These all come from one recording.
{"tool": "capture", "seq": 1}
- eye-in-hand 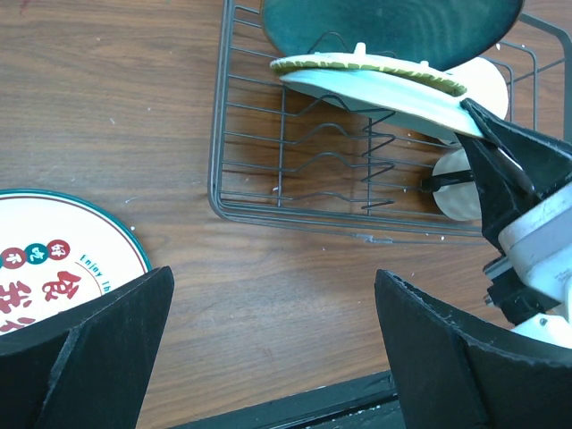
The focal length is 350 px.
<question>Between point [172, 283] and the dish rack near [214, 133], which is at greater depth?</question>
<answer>the dish rack near [214, 133]</answer>
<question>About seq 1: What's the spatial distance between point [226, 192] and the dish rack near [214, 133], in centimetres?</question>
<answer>6.2 cm</answer>
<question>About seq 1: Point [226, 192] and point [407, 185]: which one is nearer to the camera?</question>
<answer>point [226, 192]</answer>
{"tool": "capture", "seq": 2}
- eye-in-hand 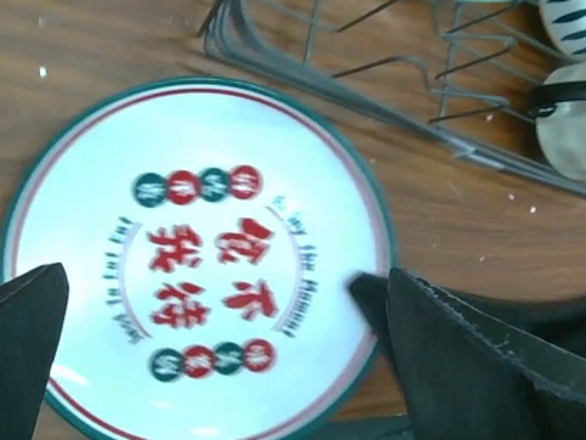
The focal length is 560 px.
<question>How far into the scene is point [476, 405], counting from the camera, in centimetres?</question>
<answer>9.4 cm</answer>
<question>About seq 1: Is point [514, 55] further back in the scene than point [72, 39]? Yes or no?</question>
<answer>yes</answer>
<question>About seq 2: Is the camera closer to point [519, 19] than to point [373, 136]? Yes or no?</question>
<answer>no</answer>
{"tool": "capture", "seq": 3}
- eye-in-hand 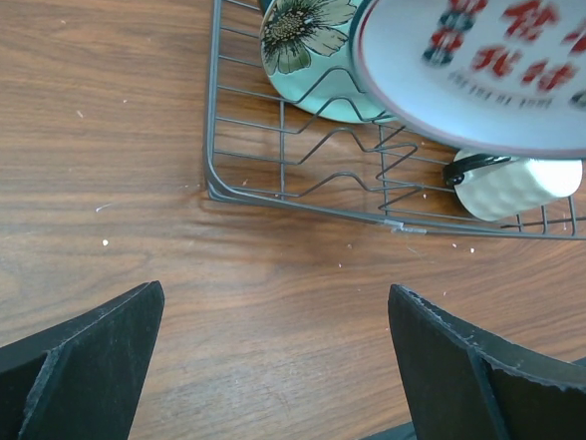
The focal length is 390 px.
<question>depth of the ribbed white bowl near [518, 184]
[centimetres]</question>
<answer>35.6 cm</answer>
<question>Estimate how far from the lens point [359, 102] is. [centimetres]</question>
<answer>35.1 cm</answer>
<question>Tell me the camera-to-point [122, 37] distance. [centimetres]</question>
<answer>32.8 cm</answer>
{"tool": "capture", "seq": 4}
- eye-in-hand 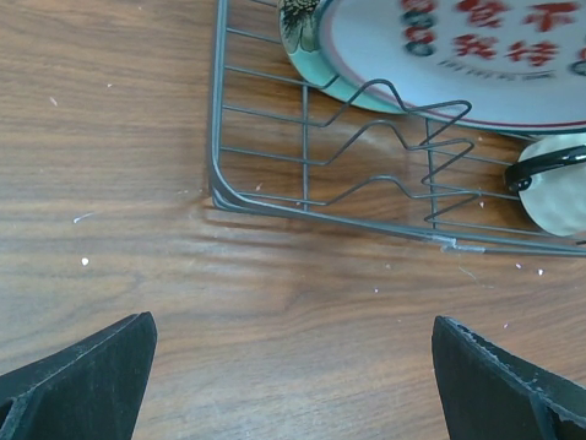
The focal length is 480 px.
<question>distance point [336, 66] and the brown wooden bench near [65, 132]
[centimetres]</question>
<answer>17.4 cm</answer>
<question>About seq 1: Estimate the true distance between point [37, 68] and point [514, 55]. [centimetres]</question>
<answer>62.3 cm</answer>
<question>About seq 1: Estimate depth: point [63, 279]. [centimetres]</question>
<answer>30.2 cm</answer>
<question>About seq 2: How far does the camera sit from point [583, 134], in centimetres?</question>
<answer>39.1 cm</answer>
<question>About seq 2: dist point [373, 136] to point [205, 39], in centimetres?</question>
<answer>13.2 cm</answer>
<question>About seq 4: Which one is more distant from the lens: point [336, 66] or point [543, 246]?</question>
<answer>point [543, 246]</answer>
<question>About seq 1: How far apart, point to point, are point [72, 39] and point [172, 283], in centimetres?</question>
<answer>29.6 cm</answer>
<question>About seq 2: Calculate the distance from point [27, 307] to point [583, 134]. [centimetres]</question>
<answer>38.2 cm</answer>
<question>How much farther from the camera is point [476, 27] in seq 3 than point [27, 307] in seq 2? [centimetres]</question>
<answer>9.2 cm</answer>
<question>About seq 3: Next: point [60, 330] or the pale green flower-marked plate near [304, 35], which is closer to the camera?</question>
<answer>point [60, 330]</answer>
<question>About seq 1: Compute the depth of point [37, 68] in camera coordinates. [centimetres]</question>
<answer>30.6 cm</answer>
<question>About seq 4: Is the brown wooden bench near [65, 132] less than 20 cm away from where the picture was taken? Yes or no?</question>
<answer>no</answer>
